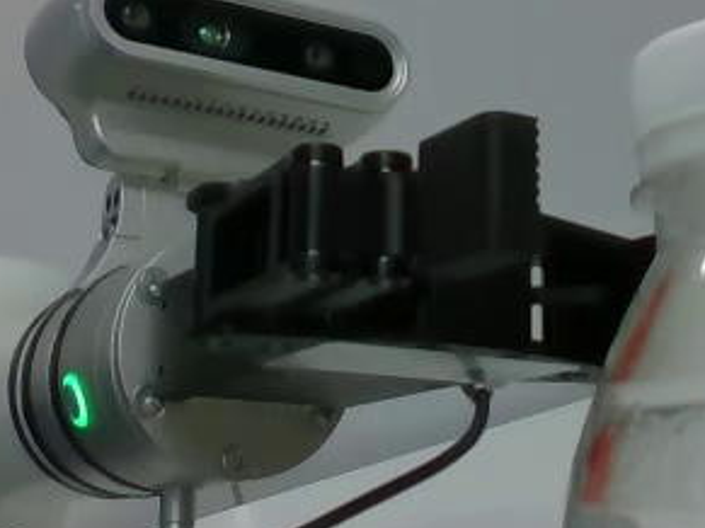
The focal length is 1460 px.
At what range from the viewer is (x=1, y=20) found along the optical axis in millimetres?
766

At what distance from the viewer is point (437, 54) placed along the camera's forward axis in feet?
2.635

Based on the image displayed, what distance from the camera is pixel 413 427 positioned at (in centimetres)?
86.2

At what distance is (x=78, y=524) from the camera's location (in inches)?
33.35

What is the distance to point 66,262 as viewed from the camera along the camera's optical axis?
80.9 centimetres

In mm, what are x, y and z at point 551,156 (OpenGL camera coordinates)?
(113, 61, -828)

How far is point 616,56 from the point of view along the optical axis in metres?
0.816

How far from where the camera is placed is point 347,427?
0.861 m

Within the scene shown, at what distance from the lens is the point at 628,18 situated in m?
0.812

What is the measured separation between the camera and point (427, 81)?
0.807m
